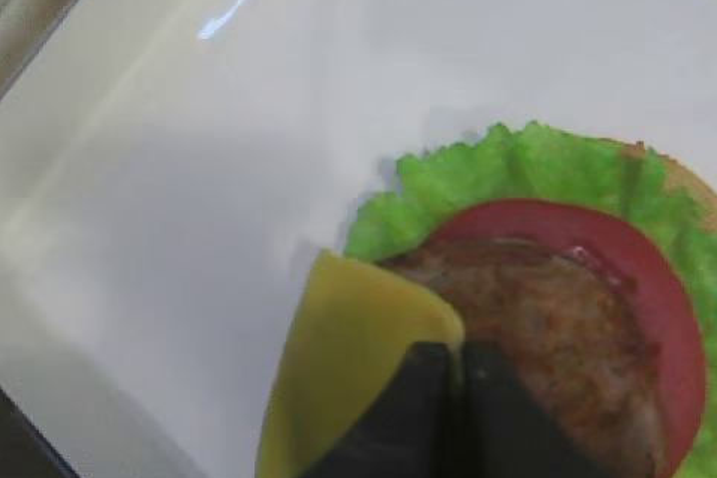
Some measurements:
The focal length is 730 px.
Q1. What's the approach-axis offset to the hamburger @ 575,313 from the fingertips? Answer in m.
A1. 0.042

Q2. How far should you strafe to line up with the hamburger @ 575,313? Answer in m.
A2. right: 0.027

